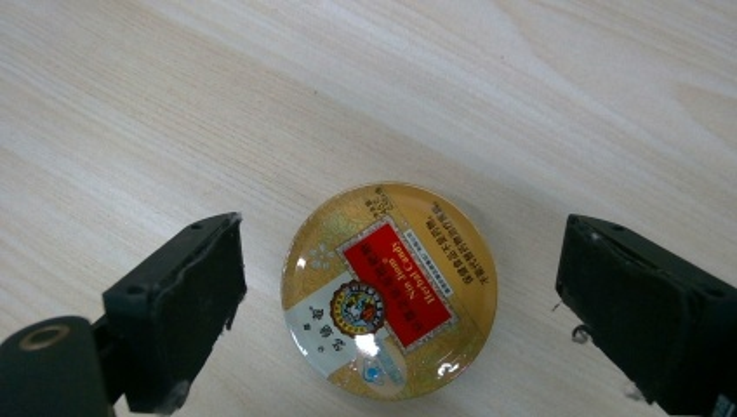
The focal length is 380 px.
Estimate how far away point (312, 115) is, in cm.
15.2
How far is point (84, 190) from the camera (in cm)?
15.5
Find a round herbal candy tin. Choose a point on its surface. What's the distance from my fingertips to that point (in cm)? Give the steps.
Where the fingertips would meet: pixel (397, 237), depth ≈ 11.2 cm
Round herbal candy tin: pixel (390, 277), depth ≈ 12.4 cm
Forward = object depth − fingertip depth = 12.4 − 11.2 = 1.2 cm
Right of the fingertips ≈ -0.1 cm
Down from the fingertips ≈ 1.4 cm
Straight-line distance = √(forward² + right² + down²) = √(1.2² + (-0.1)² + 1.4²) = 1.8 cm
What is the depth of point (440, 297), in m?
0.12
